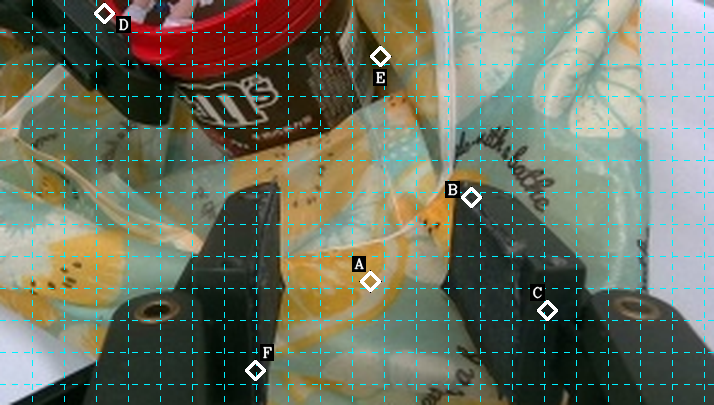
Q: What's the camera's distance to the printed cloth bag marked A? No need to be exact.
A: about 0.13 m
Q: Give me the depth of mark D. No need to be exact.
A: about 0.15 m
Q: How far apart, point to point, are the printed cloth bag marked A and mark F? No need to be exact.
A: about 0.05 m
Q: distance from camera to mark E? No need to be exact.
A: about 0.18 m
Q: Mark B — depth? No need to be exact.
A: about 0.09 m
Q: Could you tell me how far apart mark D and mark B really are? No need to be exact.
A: about 0.12 m
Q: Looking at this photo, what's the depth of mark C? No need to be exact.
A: about 0.07 m
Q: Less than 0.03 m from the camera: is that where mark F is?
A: no
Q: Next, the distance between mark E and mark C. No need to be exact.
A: about 0.13 m
